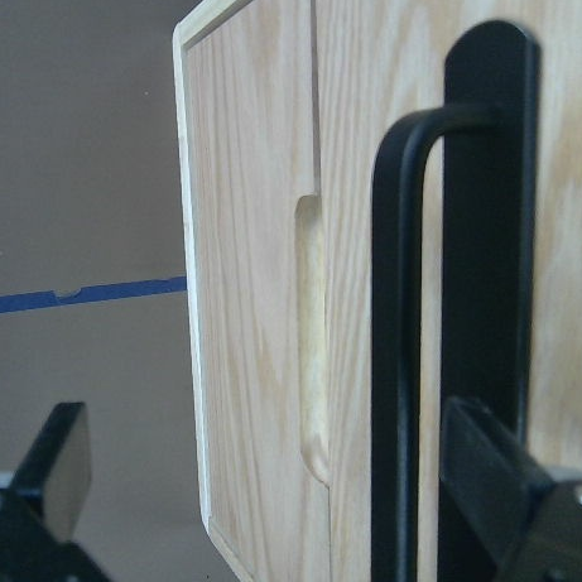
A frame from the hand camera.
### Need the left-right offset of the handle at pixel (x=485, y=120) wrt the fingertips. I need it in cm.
Measured left/right from the fingertips, the handle at pixel (x=485, y=120) sits 5.3cm to the right.

